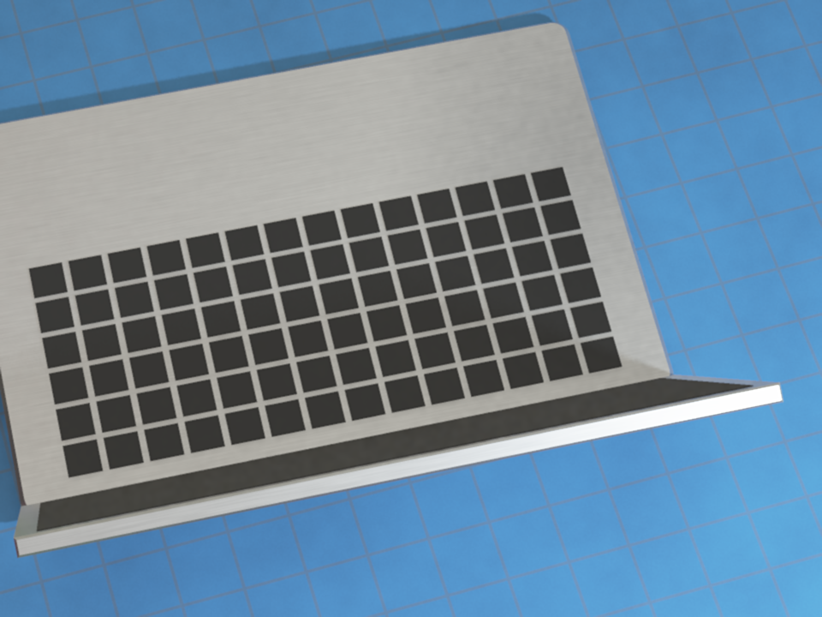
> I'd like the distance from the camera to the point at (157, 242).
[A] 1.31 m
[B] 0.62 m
[A] 1.31 m
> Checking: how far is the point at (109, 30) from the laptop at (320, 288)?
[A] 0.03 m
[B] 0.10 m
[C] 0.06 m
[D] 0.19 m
[D] 0.19 m
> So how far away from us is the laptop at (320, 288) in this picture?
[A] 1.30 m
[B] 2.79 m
[A] 1.30 m
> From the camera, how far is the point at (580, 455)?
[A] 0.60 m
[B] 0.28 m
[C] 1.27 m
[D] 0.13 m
[C] 1.27 m
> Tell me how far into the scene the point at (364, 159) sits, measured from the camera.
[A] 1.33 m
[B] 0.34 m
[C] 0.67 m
[A] 1.33 m
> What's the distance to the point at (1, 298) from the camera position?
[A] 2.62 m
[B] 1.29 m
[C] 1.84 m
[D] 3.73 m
[B] 1.29 m
